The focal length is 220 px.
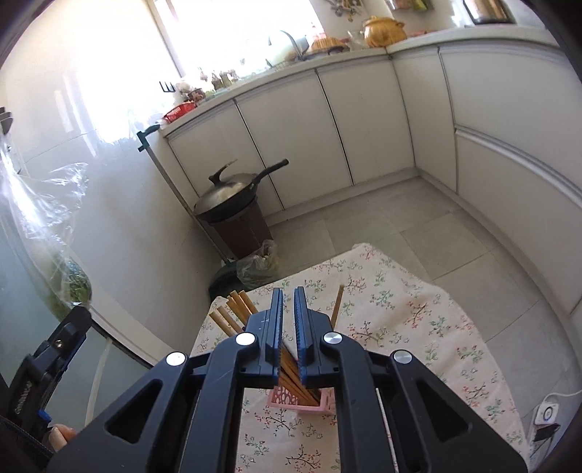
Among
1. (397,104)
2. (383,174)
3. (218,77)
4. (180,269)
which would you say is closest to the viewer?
(180,269)

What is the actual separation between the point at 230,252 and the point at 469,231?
3.692 ft

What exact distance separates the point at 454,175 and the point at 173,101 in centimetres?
160.7

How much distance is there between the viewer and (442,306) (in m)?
0.329

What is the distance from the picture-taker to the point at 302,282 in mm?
503

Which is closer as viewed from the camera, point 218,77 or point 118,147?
point 118,147

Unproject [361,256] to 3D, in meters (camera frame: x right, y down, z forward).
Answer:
(0.171, 0.037, 0.498)

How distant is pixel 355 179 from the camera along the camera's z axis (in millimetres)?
1134

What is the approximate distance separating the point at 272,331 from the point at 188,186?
3.763 ft

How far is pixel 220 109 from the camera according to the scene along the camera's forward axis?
34.69 inches

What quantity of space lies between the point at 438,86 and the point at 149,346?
1238mm

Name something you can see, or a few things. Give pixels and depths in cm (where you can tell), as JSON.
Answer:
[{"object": "holder", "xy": [291, 397], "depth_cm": 24.5}, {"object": "power strip", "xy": [547, 416]}]

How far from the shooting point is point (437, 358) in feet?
0.860

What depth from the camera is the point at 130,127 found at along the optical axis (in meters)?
0.667

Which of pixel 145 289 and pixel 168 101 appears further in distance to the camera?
pixel 168 101

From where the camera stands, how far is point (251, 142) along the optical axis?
98.5 centimetres

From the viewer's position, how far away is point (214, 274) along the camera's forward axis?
1.047m

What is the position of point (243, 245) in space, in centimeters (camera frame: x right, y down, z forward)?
(-19.6, 2.1, 100.0)
